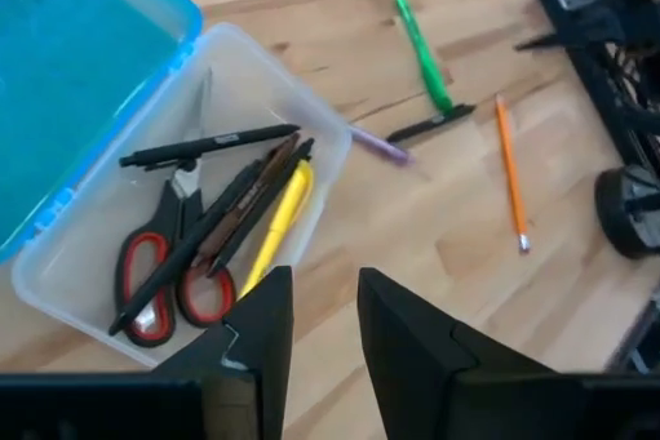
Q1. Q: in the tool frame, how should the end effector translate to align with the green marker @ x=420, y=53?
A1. 12.7 centimetres to the right / 6.4 centimetres up.

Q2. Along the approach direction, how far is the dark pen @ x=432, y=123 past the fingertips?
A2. 33.5 centimetres.

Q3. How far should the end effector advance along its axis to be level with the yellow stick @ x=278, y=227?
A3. 19.2 centimetres.

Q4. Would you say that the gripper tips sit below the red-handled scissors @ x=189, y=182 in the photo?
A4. Yes.

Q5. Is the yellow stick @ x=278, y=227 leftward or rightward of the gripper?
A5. Left.

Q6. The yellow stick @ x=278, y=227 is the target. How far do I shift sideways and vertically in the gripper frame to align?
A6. 1.8 centimetres to the left / 6.1 centimetres down.

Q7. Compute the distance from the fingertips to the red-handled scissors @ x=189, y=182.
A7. 20.3 centimetres.

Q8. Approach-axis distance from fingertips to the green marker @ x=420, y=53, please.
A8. 37.2 centimetres.

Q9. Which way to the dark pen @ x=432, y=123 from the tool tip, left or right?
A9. Right.

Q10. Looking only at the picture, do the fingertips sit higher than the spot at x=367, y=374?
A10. Yes.

